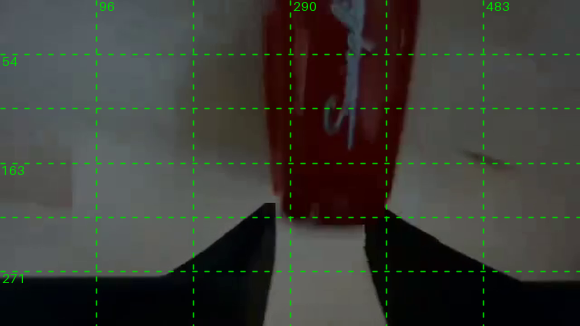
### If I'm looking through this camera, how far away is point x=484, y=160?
137 mm

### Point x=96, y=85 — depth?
121 mm

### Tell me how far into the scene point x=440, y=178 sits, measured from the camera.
140 mm

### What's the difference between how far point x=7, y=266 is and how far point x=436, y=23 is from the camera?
40 mm

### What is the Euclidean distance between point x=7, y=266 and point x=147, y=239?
78 mm

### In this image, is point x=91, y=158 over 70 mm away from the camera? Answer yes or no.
yes

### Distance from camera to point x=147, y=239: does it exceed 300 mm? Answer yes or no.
no

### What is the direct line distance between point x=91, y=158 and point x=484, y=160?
182 mm

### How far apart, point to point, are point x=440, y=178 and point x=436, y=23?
68 mm

